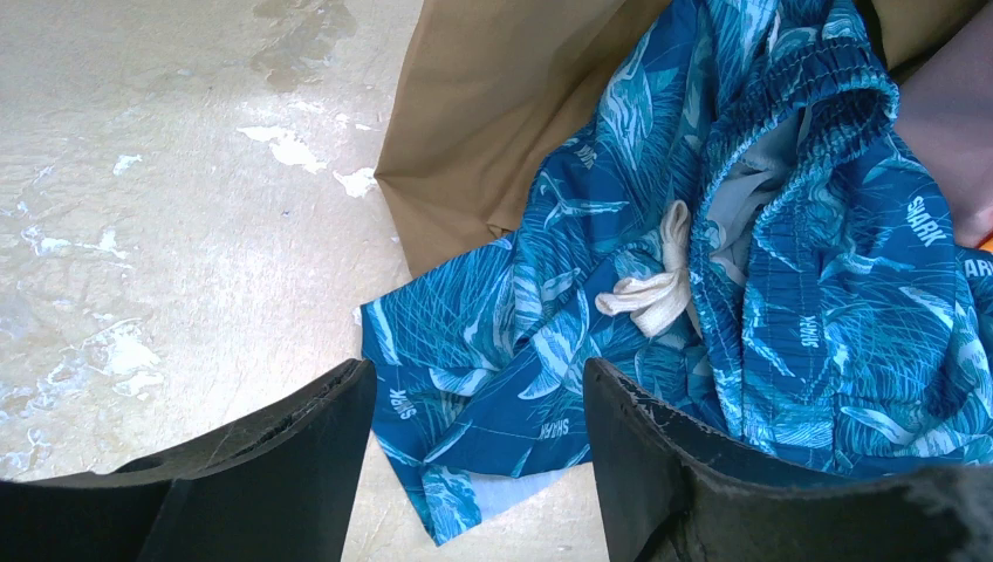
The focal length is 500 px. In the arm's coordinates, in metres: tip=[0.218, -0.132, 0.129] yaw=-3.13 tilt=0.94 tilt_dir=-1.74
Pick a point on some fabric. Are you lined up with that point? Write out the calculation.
Fabric: pixel (833, 371)
Going straight down, the gripper lands at: (437, 353)
Error right in the image ~ 0.176 m
Error up in the image ~ -0.007 m
Image right, in the arm's axes = (cos(yaw), sin(yaw)) = (cos(-3.13), sin(-3.13)) = (-1.000, -0.012)
Image up, in the arm's axes = (-sin(yaw), cos(yaw)) = (0.012, -1.000)
Move = error right * image right + error up * image up = 0.176 * (-1.000, -0.012) + (-0.007) * (0.012, -1.000) = (-0.176, 0.005) m
Target = tip + move = (0.218, -0.132) + (-0.176, 0.005) = (0.042, -0.127) m
Length of the move = sqrt((-0.176)**2 + 0.005**2) = 0.176 m
Lined up (within 0.02 m)? 0.176 >= 0.02, so no
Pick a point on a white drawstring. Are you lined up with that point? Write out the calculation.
White drawstring: pixel (652, 297)
Going straight down, the gripper lands at: (437, 353)
Error right in the image ~ 0.099 m
Error up in the image ~ 0.028 m
Image right, in the arm's axes = (cos(yaw), sin(yaw)) = (cos(-3.13), sin(-3.13)) = (-1.000, -0.012)
Image up, in the arm's axes = (-sin(yaw), cos(yaw)) = (0.012, -1.000)
Move = error right * image right + error up * image up = 0.099 * (-1.000, -0.012) + 0.028 * (0.012, -1.000) = (-0.099, -0.029) m
Target = tip + move = (0.218, -0.132) + (-0.099, -0.029) = (0.119, -0.161) m
Length of the move = sqrt((-0.099)**2 + (-0.029)**2) = 0.103 m
Lined up (within 0.02 m)? 0.103 >= 0.02, so no
